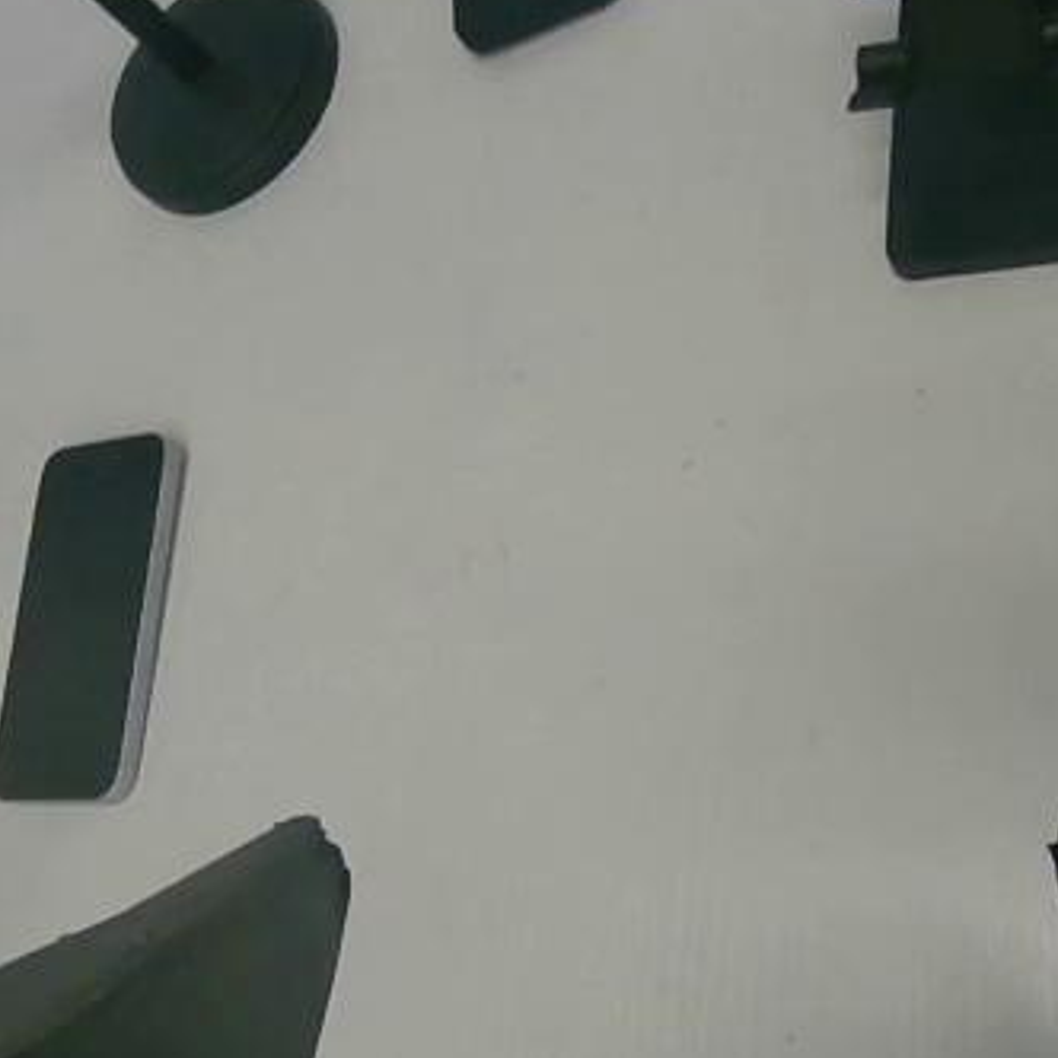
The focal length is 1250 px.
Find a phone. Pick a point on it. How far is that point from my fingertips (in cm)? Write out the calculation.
Where the fingertips would meet: pixel (699, 833), depth ~ 14.9 cm
Phone: pixel (87, 629), depth ~ 47.7 cm
Forward = object depth - fingertip depth = 47.7 - 14.9 = 32.8 cm
Right of the fingertips ~ -23.9 cm
Down from the fingertips ~ -4.0 cm
Distance = sqrt(forward**2 + right**2 + down**2) = sqrt(32.8**2 + (-23.9)**2 + (-4.0)**2) = 40.8 cm
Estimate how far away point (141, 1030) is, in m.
0.097
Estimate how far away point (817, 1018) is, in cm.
34.2
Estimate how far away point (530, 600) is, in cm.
41.1
